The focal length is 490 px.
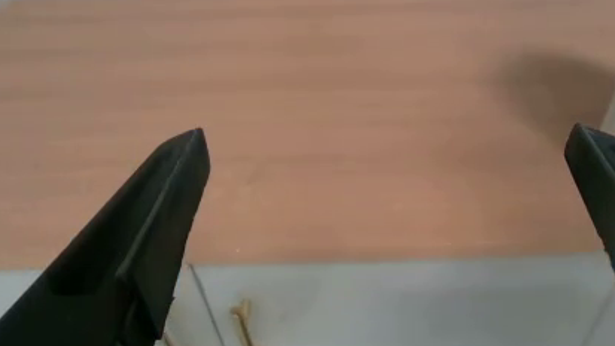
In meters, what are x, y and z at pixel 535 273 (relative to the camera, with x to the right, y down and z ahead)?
(0.209, 0.092, 0.422)

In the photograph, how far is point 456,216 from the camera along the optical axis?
16.01 inches

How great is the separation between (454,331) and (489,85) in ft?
0.94

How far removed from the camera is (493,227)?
1.290 feet

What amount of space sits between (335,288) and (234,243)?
0.10 meters

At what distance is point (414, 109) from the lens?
52.9 centimetres

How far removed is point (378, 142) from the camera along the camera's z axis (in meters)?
0.49

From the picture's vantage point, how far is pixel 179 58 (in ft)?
2.14

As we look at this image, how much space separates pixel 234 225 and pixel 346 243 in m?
0.10

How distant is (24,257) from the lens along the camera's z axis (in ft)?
1.37

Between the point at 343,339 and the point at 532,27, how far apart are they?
0.50 metres

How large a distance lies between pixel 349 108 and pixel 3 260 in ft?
1.15

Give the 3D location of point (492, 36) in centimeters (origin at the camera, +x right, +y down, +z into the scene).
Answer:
(26.0, -19.2, 64.8)

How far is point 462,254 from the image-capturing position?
38.2 centimetres

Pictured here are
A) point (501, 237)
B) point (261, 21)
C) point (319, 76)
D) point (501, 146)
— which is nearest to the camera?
point (501, 237)

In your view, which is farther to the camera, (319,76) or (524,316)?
(319,76)

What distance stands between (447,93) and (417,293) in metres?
0.24

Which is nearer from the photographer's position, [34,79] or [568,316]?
[568,316]

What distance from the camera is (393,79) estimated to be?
1.893ft

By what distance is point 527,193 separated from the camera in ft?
1.38

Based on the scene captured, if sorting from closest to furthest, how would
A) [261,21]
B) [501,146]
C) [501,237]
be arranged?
[501,237], [501,146], [261,21]

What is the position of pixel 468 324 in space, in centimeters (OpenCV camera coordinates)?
(17.0, 15.9, 49.2)

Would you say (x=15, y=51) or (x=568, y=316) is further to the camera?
(x=15, y=51)
